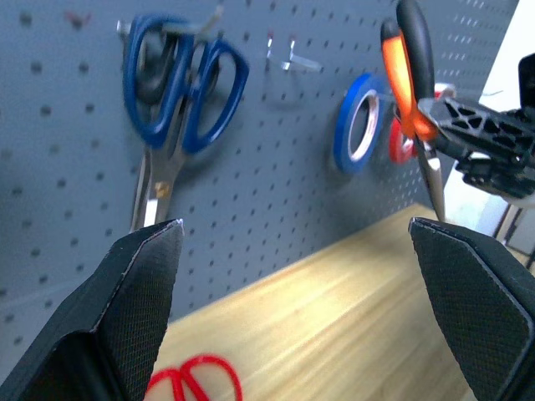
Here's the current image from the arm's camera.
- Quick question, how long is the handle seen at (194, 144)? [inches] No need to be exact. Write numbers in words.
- three inches
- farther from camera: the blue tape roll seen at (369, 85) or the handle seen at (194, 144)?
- the blue tape roll
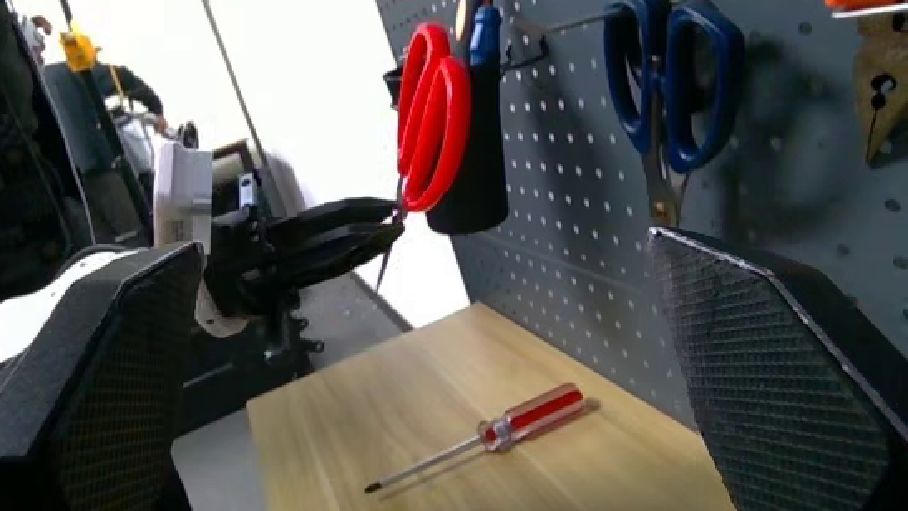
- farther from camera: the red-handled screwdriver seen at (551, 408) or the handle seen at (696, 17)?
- the red-handled screwdriver
